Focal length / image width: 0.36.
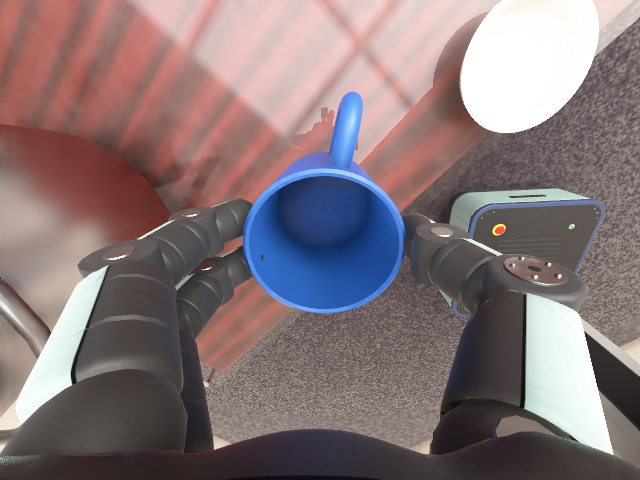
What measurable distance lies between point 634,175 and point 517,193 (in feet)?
2.003

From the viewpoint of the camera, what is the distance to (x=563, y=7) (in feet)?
0.849

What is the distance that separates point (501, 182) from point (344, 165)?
131.7 cm

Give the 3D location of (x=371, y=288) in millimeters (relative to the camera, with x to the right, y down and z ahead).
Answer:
(32, 30, 155)

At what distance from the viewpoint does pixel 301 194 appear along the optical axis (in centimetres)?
20.7

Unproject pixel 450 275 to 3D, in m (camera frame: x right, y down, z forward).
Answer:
(0.054, 0.015, 0.103)

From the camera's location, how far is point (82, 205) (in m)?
0.258

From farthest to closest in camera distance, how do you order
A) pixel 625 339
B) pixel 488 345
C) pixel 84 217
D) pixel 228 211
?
pixel 625 339 → pixel 84 217 → pixel 228 211 → pixel 488 345

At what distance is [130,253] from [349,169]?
0.099 m

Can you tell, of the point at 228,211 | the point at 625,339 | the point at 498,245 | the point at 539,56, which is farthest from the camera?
the point at 625,339

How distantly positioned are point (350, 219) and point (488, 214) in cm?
94.2

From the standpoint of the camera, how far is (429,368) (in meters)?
1.703

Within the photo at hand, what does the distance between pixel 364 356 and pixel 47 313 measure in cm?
168.8

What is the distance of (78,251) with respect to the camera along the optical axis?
24.4 centimetres

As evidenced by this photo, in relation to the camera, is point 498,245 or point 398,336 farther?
point 398,336

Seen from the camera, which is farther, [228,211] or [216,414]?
[216,414]

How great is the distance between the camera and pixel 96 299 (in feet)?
0.204

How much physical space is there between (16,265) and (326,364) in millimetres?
1731

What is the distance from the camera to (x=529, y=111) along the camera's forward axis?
306 mm

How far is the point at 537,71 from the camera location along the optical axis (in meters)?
0.298

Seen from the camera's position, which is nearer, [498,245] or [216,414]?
[498,245]

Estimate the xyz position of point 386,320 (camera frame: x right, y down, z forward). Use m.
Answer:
(0.403, 0.488, 1.518)

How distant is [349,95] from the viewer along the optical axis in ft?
0.406
